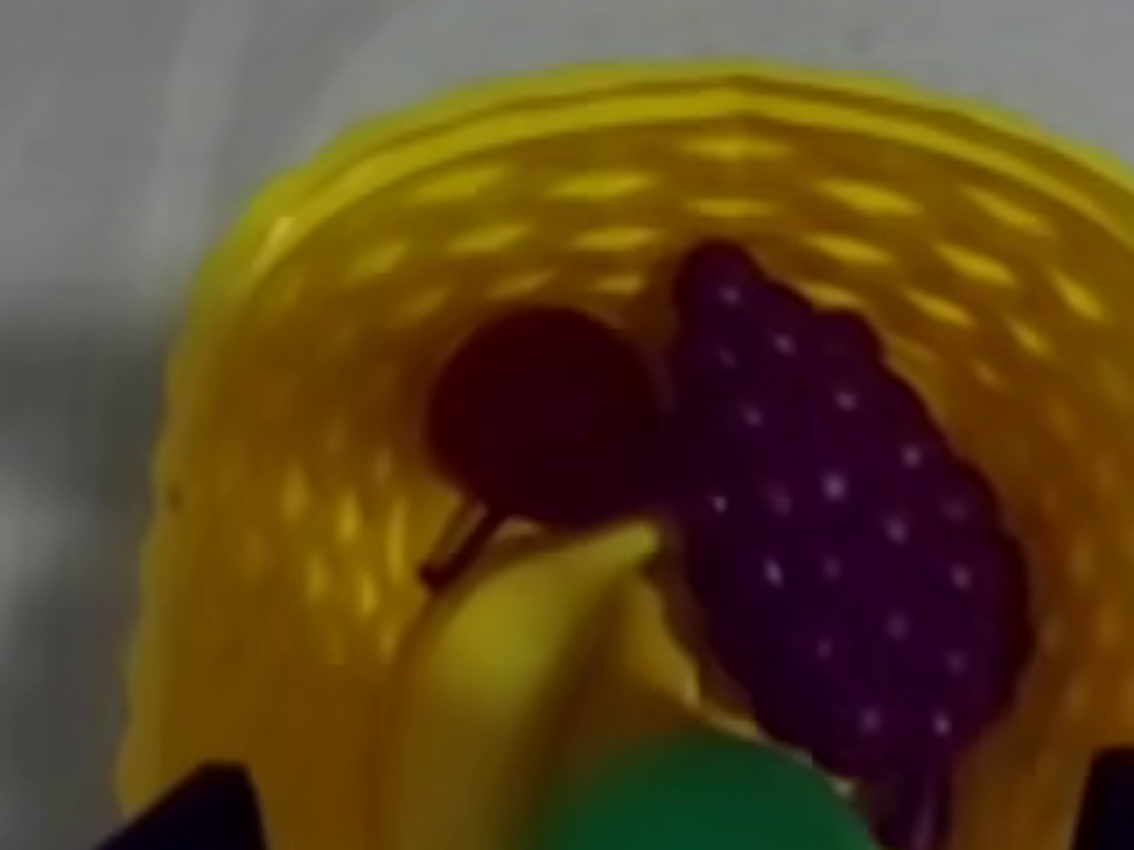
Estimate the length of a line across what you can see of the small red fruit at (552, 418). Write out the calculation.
Physical span ≈ 5.3 cm
Edges: (439, 462), (652, 381)
Apparent span = √((652 - 439)² + (462 - 381)²) = 228 px
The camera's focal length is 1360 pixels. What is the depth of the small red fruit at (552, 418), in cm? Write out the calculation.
Distance from the camera = focal length × physical span / apparent span = 1360 × 5.3 / 228 = 31.6 cm
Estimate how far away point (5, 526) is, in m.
0.351
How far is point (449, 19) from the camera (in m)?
0.369
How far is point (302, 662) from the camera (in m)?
0.284
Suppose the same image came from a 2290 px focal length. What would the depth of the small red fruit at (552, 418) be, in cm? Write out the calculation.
Distance from the camera = focal length × physical span / apparent span = 2290 × 5.3 / 228 = 53.2 cm
